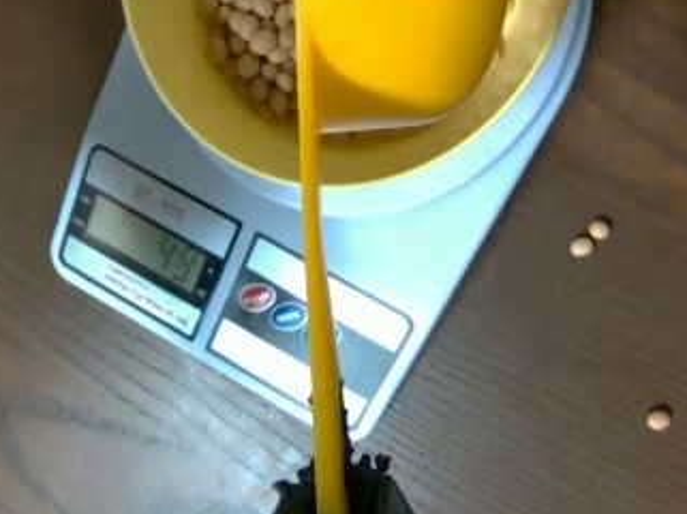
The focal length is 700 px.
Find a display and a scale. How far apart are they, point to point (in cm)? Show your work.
Display: at (116, 228), depth ≈ 27.8 cm
Scale: at (178, 245), depth ≈ 27.1 cm
Gap in the image plane ≈ 2.7 cm
Depth gap = 27.8 - 27.1 = 0.7 cm
Total distance = √(gap in the image plane² + depth gap²) = √(2.7² + 0.7²) = 2.8 cm
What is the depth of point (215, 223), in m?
0.26
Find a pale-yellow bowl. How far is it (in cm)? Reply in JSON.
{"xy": [195, 103], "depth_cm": 19.9}
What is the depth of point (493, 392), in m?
0.27
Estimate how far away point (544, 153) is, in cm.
25.0
